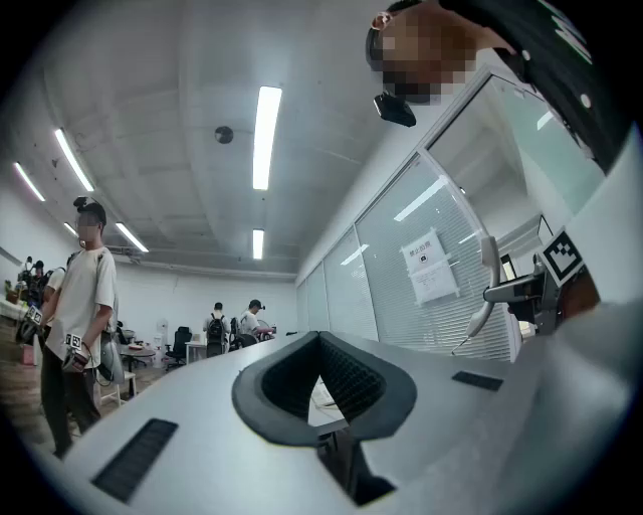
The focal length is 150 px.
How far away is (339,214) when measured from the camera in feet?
7.617

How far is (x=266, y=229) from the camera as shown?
3852 millimetres

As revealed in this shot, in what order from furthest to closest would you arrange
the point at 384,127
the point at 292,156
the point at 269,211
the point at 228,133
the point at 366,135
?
1. the point at 269,211
2. the point at 292,156
3. the point at 366,135
4. the point at 384,127
5. the point at 228,133

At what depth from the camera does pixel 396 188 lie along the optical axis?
4.200ft

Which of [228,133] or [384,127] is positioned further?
[384,127]

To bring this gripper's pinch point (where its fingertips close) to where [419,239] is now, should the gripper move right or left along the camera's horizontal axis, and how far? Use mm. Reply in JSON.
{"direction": "right", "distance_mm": 743}

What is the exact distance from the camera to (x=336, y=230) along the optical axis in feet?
7.776

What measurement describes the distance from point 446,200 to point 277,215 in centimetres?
326.2

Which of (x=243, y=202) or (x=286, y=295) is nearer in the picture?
(x=243, y=202)

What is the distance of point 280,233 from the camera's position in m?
4.031

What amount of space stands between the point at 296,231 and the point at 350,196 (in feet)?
7.343

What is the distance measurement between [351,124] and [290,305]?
470.8 centimetres

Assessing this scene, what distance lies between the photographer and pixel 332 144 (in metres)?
2.037

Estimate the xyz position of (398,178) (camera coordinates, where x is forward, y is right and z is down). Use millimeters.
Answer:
(1250, 736, -745)

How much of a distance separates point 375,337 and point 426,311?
63.8 centimetres

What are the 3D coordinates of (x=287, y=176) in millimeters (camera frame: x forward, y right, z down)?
(2538, -593, -1469)

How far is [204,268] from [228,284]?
85.8 cm

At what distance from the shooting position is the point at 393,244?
4.248 ft

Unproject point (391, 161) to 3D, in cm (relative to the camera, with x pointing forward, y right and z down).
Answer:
(129.4, 71.0, -96.2)

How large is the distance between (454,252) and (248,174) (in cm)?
309.4

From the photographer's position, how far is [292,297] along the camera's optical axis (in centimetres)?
478.2

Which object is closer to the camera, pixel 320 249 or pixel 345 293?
pixel 345 293

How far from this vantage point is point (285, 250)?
4710 mm

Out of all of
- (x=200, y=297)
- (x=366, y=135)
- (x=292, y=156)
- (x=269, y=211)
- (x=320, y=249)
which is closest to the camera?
(x=366, y=135)

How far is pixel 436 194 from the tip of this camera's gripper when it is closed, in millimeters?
1257

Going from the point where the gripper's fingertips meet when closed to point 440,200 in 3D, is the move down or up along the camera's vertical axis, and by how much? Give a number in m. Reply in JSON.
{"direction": "up", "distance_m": 0.454}

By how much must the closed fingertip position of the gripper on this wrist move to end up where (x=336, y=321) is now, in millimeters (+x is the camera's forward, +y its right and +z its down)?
(2055, 225, 909)
